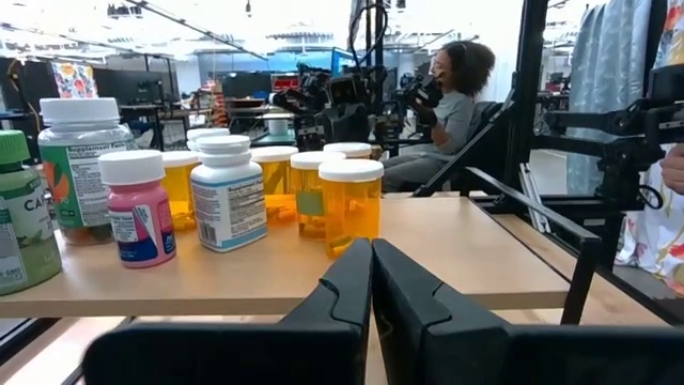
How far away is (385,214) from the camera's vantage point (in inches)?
13.50

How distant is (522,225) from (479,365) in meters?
0.72

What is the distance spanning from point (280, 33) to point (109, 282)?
16.845 ft

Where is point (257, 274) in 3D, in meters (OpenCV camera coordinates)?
(-0.059, 0.053, 0.234)

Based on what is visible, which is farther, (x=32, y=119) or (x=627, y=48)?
(x=32, y=119)

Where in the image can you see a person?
(454, 91)

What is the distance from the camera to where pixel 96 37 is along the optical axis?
14.787 ft

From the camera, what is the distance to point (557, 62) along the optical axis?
4.38 metres

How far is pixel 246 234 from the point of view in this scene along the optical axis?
275 mm

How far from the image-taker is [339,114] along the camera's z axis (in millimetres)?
600

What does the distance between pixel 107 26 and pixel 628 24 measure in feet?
18.23

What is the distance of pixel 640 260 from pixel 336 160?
2.72 m

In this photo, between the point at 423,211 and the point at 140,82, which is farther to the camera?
the point at 140,82

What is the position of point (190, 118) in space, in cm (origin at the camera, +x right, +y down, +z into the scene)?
(-228.7, -114.8, 513.7)

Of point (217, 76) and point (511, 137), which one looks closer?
point (511, 137)

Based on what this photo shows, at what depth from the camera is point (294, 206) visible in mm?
325

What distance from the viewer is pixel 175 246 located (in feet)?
0.86

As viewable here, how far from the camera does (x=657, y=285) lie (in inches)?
78.00
